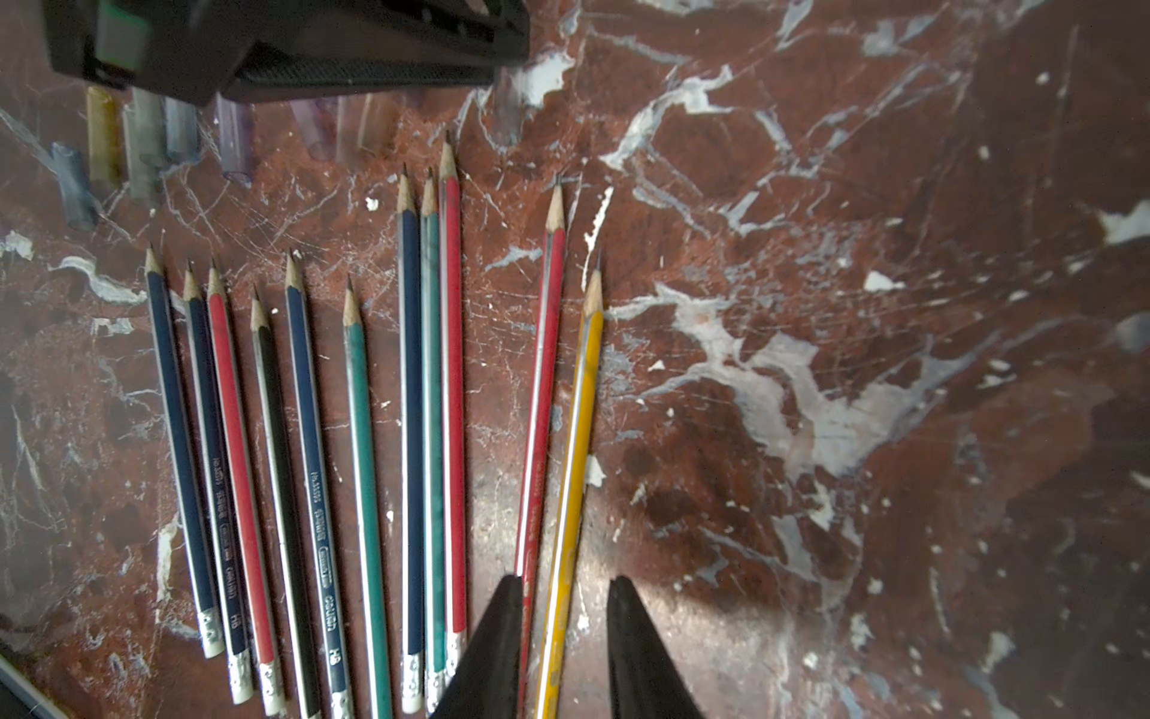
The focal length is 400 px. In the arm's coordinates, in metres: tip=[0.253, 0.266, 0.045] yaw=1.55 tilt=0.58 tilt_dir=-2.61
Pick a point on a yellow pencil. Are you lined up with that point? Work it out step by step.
Yellow pencil: at (560, 582)
Spot straight below the gripper: (602, 534)
Error right in the picture ≈ -0.014 m
Error up in the picture ≈ -0.016 m
Picture right, in the arm's axes = (cos(yaw), sin(yaw)) = (cos(1.55), sin(1.55)) = (0.021, 1.000)
Picture up, in the arm's axes = (-sin(yaw), cos(yaw)) = (-1.000, 0.021)
Move = error right × picture right + error up × picture up = -0.014 × (0.021, 1.000) + (-0.016) × (-1.000, 0.021) = (0.016, -0.014) m
Goal = tip + move = (0.253, 0.266) + (0.016, -0.014) = (0.269, 0.252) m
Distance to move = √(0.016² + (-0.014)²) = 0.021 m
Lined up (within 0.02 m)? 0.021 ≥ 0.02, so no
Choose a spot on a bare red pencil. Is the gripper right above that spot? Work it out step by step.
Bare red pencil: at (449, 181)
Spot straight below the gripper: (602, 534)
Error right in the picture ≈ -0.054 m
Error up in the picture ≈ 0.111 m
Picture right, in the arm's axes = (cos(yaw), sin(yaw)) = (cos(1.55), sin(1.55)) = (0.021, 1.000)
Picture up, in the arm's axes = (-sin(yaw), cos(yaw)) = (-1.000, 0.021)
Move = error right × picture right + error up × picture up = -0.054 × (0.021, 1.000) + 0.111 × (-1.000, 0.021) = (-0.112, -0.052) m
Goal = tip + move = (0.253, 0.266) + (-0.112, -0.052) = (0.141, 0.214) m
Distance to move = √((-0.112)² + (-0.052)²) = 0.123 m
Lined up (within 0.02 m)? 0.123 ≥ 0.02, so no
